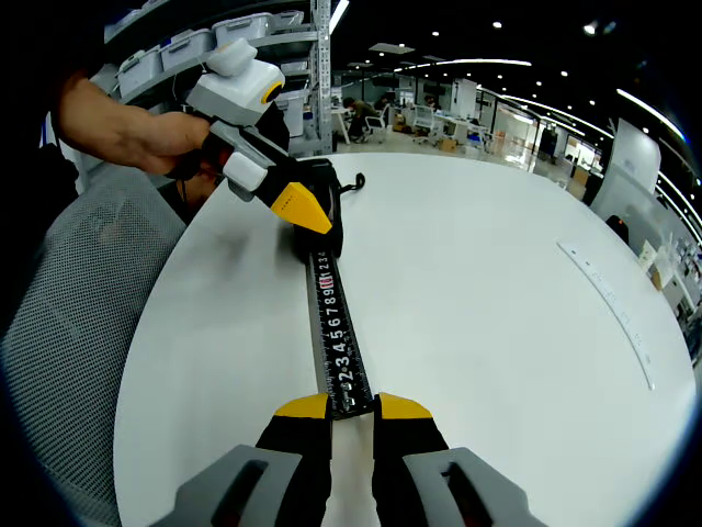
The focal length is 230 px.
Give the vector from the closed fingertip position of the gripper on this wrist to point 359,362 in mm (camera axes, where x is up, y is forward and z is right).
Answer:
(13, 2, -1)

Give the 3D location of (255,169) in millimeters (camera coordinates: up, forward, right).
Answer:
(82, 149, -74)

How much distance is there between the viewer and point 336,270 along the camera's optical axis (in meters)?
0.194

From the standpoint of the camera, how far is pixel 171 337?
0.155 m

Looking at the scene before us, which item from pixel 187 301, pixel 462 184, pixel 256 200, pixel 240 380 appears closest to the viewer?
pixel 240 380

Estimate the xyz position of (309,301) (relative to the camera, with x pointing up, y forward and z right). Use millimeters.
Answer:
(-19, 189, -36)

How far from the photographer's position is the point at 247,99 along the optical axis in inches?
5.16

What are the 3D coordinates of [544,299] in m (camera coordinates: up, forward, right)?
(-0.022, 0.190, 0.208)

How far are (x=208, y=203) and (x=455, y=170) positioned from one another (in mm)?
541

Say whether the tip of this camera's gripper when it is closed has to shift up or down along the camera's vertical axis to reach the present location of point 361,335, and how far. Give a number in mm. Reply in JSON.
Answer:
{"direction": "up", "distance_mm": 21}

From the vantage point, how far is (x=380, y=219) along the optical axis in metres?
0.285

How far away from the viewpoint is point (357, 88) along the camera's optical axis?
412.9 centimetres

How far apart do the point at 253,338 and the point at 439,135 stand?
4.755 m

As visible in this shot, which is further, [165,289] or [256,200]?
[256,200]

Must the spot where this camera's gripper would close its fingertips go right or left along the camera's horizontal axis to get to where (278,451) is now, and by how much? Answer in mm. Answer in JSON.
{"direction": "left", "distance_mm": 27}

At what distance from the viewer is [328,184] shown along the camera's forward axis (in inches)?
7.68

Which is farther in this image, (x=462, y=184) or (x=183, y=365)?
(x=462, y=184)

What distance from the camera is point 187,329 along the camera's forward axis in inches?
6.40

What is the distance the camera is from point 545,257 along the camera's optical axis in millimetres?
245

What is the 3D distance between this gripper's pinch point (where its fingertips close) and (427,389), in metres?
0.047

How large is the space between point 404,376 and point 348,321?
5.3cm

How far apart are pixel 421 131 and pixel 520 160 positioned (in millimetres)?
2240

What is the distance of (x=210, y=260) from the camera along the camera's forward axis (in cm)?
23.1

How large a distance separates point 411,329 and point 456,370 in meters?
0.047

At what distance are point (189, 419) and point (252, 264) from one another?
0.163 metres

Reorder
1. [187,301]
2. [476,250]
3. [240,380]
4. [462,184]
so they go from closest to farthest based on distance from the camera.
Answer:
[240,380] → [187,301] → [476,250] → [462,184]

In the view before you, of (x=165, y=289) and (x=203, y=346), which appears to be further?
(x=165, y=289)
